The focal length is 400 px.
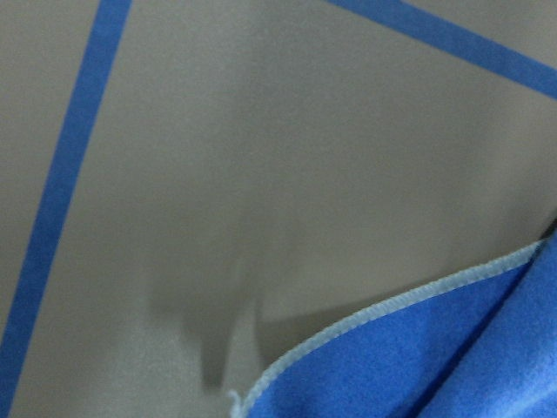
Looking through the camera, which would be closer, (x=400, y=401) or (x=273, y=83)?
(x=273, y=83)

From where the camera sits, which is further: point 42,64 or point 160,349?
point 160,349

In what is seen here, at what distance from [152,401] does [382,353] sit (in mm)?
95

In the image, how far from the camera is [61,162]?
144 millimetres

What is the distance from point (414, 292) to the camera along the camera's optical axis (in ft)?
0.527

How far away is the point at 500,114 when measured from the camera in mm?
153

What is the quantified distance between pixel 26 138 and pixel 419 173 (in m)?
0.144

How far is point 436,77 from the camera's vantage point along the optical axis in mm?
149

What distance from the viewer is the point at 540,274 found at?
0.152 meters

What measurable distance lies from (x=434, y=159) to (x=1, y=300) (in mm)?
172

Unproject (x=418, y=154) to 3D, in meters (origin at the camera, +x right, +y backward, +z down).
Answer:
(0.053, -0.153, -0.020)

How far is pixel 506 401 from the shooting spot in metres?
0.151

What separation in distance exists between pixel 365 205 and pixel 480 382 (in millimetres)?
80

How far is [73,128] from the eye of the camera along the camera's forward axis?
0.142 meters

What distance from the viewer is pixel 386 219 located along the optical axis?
15.7 cm

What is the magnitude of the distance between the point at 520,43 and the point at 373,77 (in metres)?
0.057

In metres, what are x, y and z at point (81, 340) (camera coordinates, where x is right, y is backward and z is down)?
(-0.077, -0.155, 0.051)

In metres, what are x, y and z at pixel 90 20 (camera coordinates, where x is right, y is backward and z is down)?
(-0.065, -0.137, -0.064)

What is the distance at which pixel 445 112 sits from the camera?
15.1 cm

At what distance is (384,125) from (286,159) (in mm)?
39

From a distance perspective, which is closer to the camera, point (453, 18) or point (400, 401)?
point (453, 18)
